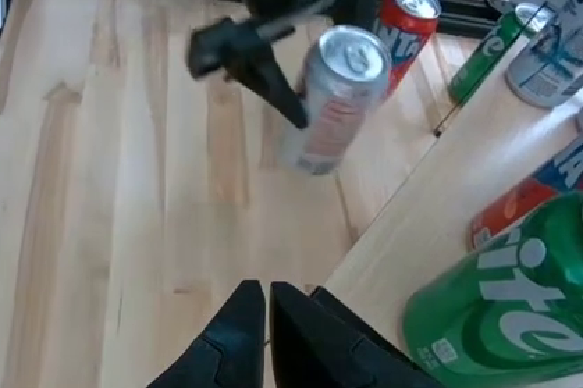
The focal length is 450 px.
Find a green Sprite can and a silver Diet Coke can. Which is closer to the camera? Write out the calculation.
Green Sprite can: pixel (555, 305), depth: about 16.4 cm
Silver Diet Coke can: pixel (348, 64), depth: about 31.8 cm
Comparison: 16.4 < 31.8
Closer to the camera: green Sprite can
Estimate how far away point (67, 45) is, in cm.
51.5
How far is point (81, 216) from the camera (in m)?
0.413
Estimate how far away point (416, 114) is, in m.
0.575
